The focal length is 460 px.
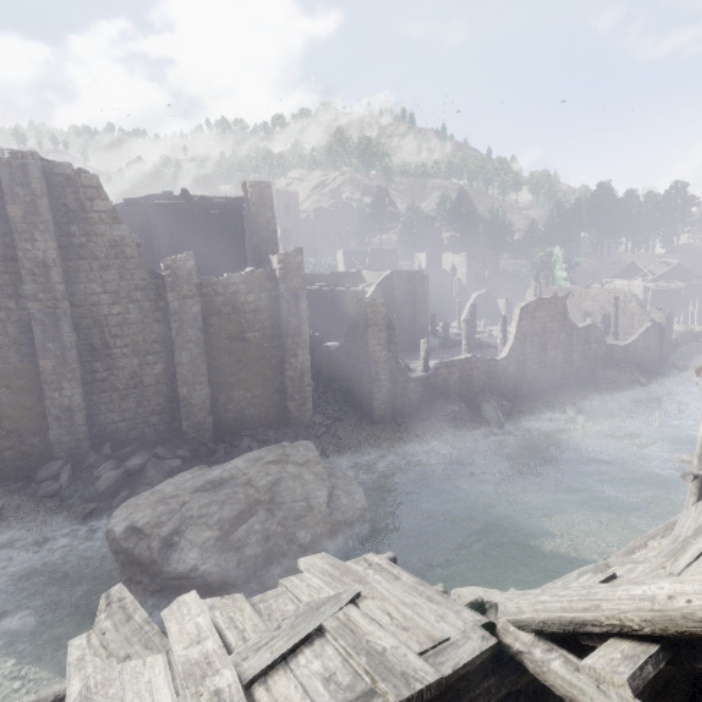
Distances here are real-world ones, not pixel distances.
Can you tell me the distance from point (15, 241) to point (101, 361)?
216 inches

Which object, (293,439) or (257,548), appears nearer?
(257,548)

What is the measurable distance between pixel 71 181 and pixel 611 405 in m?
33.6

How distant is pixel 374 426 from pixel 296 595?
20.7 metres

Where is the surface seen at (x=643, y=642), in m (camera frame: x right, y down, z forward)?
(2.45, 2.44, 3.61)

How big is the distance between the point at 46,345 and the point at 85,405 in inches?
112

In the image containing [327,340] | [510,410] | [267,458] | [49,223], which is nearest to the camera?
[267,458]

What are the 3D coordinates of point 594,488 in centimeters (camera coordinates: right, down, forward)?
(1139, 646, 2050)

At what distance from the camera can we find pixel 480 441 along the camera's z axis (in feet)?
84.3

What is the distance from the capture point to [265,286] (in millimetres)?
23241

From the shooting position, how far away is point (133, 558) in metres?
13.5

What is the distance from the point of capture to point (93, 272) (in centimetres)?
2052

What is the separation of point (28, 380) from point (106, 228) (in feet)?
22.9

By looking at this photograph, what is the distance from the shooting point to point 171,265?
21236 mm

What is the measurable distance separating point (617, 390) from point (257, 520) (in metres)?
30.0

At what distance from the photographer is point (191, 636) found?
5.53 metres

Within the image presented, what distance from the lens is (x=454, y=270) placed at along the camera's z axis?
2745 inches

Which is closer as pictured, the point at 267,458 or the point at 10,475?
the point at 267,458

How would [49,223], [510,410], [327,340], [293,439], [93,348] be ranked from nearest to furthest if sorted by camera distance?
[49,223]
[93,348]
[293,439]
[510,410]
[327,340]

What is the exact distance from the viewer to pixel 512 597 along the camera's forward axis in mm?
4981

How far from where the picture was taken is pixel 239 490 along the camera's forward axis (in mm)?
15849

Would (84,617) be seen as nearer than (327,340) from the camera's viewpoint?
Yes

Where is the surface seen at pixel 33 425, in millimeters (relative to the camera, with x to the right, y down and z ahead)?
(-13060, 3132, 20431)
